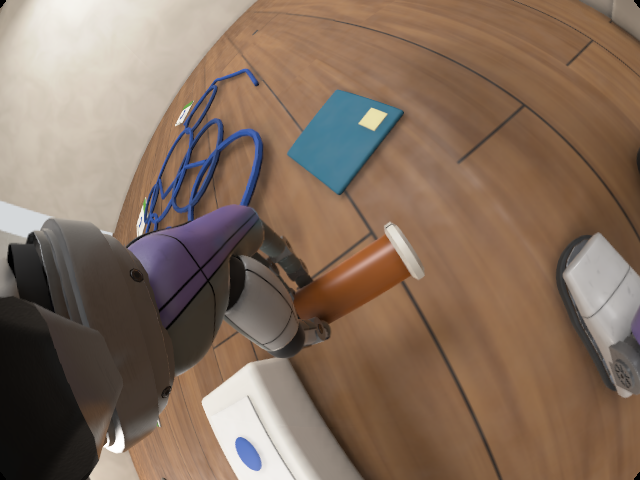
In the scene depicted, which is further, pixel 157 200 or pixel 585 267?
pixel 157 200

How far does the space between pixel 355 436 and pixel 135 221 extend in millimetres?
1804

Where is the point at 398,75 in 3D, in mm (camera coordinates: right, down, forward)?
(131, -274, 316)

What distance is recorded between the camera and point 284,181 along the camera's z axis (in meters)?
0.415

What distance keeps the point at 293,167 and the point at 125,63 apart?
2.448 meters

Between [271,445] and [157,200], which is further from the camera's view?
[157,200]

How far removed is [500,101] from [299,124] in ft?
1.168

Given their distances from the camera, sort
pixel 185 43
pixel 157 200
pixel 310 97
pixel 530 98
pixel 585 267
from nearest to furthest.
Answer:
1. pixel 585 267
2. pixel 530 98
3. pixel 310 97
4. pixel 157 200
5. pixel 185 43

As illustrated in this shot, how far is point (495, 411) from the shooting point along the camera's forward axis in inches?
6.17

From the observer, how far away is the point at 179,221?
704mm

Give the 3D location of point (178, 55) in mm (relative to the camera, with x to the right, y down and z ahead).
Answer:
(-1320, -1722, 1465)

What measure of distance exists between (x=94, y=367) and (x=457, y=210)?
28.8cm

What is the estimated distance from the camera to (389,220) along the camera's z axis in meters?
0.284

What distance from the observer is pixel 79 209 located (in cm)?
201.4

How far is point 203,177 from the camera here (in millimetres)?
652

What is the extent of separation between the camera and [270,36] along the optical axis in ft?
2.298

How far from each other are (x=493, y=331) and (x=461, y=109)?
0.906ft

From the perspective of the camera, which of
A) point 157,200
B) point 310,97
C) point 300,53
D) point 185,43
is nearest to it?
point 310,97

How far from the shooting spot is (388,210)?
0.944 feet

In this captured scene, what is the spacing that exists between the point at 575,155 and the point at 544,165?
2.06 inches

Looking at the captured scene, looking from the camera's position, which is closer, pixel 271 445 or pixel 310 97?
pixel 271 445

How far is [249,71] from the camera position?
65.2cm

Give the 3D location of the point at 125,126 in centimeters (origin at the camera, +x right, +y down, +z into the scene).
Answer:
(-205.3, -119.8, 171.4)
